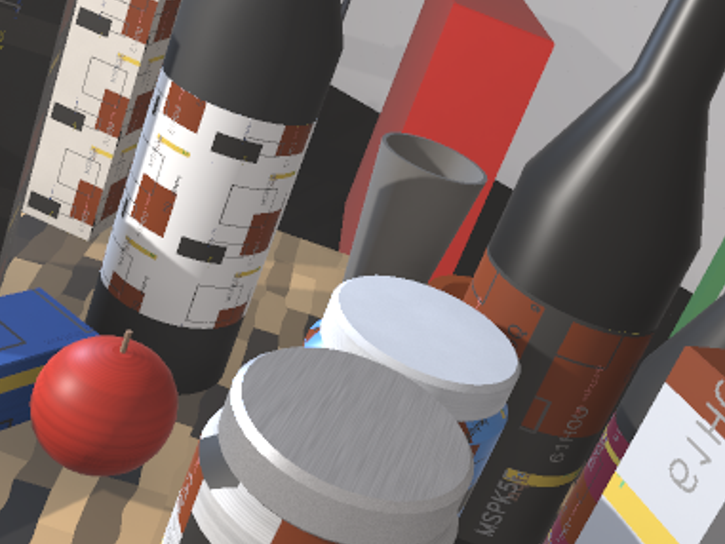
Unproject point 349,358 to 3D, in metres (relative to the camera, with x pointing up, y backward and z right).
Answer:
(-0.025, -0.286, -0.004)

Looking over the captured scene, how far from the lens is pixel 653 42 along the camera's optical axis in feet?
1.174

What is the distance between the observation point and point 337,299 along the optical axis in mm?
338

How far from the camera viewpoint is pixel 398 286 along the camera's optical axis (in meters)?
0.364

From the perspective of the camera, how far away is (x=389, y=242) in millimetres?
637

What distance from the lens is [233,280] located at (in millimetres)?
480

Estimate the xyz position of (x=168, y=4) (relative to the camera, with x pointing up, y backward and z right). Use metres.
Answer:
(0.151, -0.559, -0.109)

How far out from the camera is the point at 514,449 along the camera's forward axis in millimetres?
394

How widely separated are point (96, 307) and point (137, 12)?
0.168 m

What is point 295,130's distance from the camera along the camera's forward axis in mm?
452

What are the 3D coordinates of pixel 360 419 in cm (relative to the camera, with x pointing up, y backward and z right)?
(-3.8, -26.0, 0.0)

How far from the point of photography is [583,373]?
0.379 meters

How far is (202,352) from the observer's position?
0.495 m
